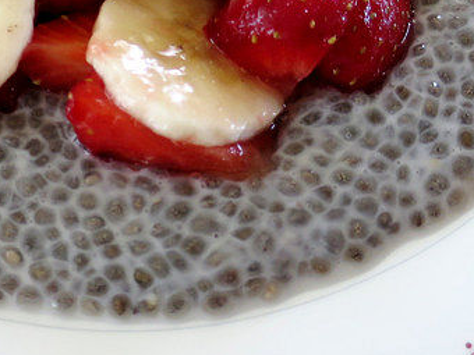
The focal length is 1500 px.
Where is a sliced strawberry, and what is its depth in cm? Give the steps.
Pixel: (149, 144)
Edge pixels: (67, 113), (264, 170)
Apparent size = sqrt((264 - 67)**2 + (170 - 113)**2) = 205 px
Actual size ~ 3.3 cm
Depth = focal length * actual size / apparent size = 1500 * 3.3 / 205 = 24.1 cm
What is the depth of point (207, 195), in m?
0.234
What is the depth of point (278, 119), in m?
0.247
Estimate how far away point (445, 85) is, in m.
0.240
